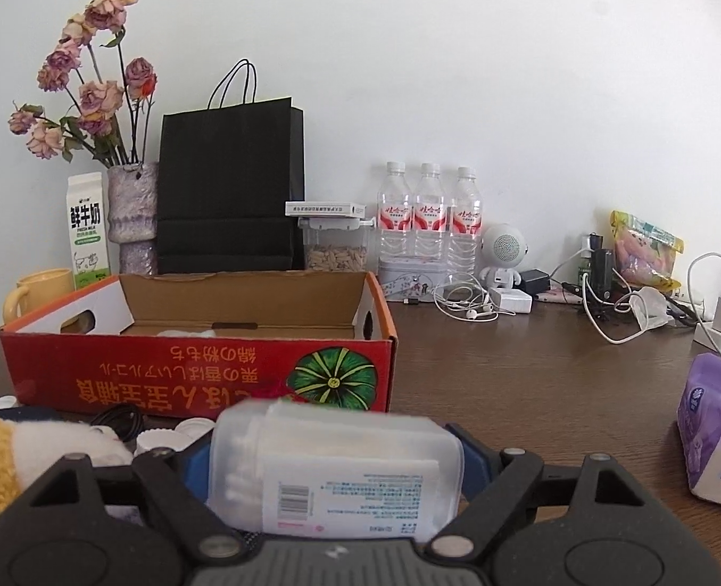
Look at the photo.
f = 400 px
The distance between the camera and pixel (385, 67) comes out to 65.6 centimeters.
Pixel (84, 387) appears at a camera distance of 24.0 centimeters.
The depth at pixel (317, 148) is 69.8 centimeters.
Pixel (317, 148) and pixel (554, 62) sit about 51.6 centimeters from each other.
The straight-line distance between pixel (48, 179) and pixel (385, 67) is 82.0 centimeters.
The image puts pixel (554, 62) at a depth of 62.7 centimeters.
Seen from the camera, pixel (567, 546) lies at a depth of 4.9 centimeters.
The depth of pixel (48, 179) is 72.4 centimeters.
